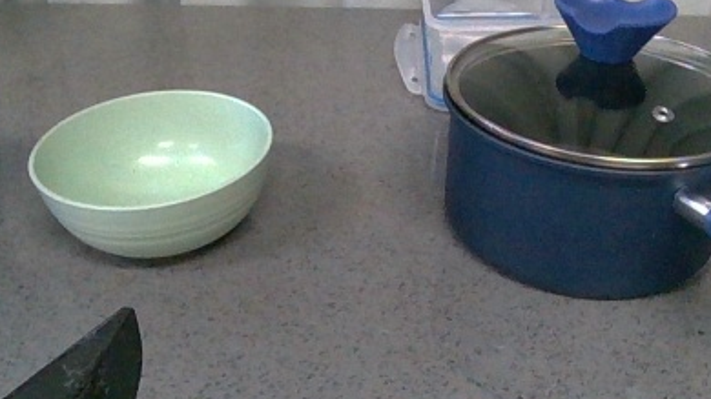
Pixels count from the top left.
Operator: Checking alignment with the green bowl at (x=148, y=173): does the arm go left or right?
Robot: Left.
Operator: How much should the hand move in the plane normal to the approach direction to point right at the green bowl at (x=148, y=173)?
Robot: 14.8 centimetres left; 16.8 centimetres down.
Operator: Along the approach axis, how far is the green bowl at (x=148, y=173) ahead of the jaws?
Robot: ~32.4 centimetres.
